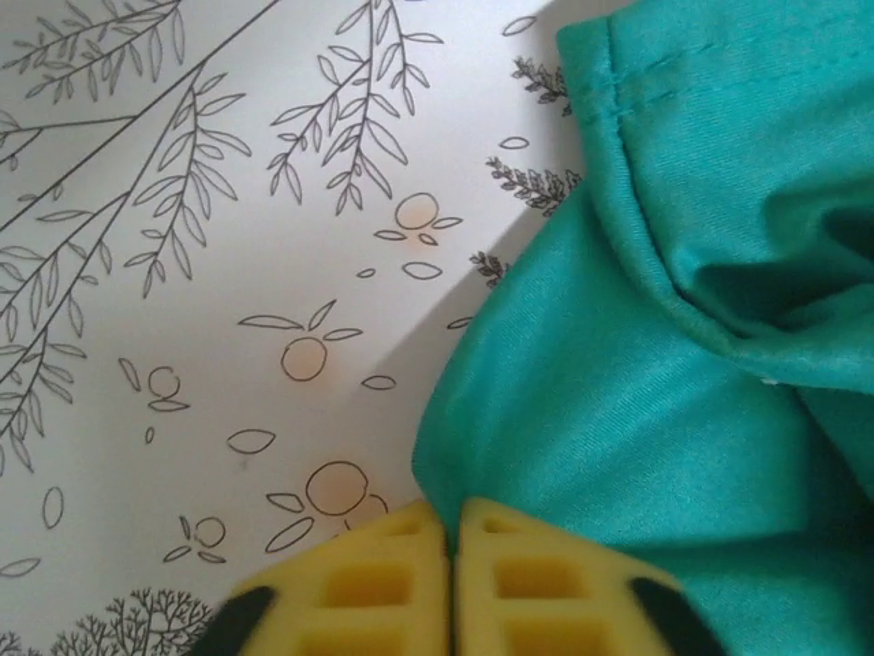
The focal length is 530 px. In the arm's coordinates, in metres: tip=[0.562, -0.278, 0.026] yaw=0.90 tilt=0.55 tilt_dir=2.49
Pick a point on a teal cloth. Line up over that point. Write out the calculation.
Teal cloth: pixel (608, 402)
Going straight down, the gripper lands at: (451, 522)
Gap right in the image ≈ 0.027 m
Gap up in the image ≈ 0.022 m
Image right, in the arm's axes = (cos(yaw), sin(yaw)) = (cos(0.90), sin(0.90)) = (0.622, 0.783)
Image up, in the arm's axes = (-sin(yaw), cos(yaw)) = (-0.783, 0.622)
Move = gap right × image right + gap up × image up = 0.027 × (0.622, 0.783) + 0.022 × (-0.783, 0.622) = (0.000, 0.035) m
Goal = tip + move = (0.562, -0.278) + (0.000, 0.035) = (0.562, -0.243) m
Distance to move = √(0.000² + 0.035²) = 0.035 m
Lined up before moving (within 0.02 m)? 0.035 ≥ 0.02, so no
